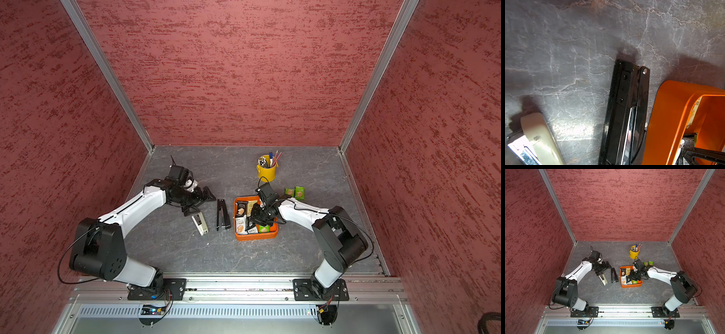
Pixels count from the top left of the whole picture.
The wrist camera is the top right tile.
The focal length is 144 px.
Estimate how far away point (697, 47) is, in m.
0.241
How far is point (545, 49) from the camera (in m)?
0.125
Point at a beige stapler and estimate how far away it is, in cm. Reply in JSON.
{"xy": [535, 150], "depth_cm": 12.0}
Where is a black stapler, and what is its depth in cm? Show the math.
Location: (625, 123)
Opposite edges: (604, 121), (645, 128)
Size in the image = √((645 - 604)² + (128 - 121)²) = 42 px
Actual size ≈ 5.4 cm
Depth = focal length × actual size / size in the image = 144 × 5.4 / 42 = 18.5 cm
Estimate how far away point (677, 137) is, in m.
0.193
